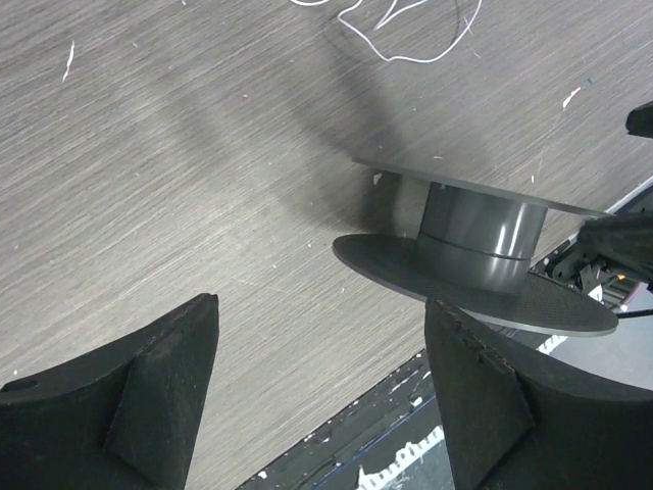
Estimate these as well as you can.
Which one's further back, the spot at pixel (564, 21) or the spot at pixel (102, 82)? The spot at pixel (564, 21) is further away.
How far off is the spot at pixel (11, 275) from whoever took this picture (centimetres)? 30.0 centimetres, roughly.
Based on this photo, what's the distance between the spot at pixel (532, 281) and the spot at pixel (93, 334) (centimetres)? I get 33.0 centimetres.
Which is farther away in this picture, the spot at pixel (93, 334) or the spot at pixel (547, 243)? The spot at pixel (547, 243) is the more distant one.
